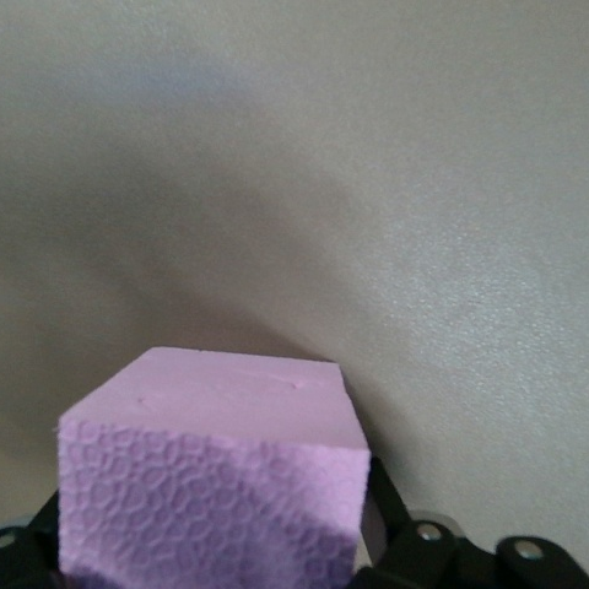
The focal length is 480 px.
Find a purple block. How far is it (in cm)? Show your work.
Location: (215, 466)
Opposite edges: (60, 468), (367, 468)
Size in pixels = 367 - 60 = 307 px
True size ≈ 6.0 cm
Depth = focal length × true size / size in pixels = 480 × 6.0 / 307 = 9.4 cm
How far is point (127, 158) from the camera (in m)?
0.15
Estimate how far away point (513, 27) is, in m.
0.13
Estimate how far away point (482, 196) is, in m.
0.14
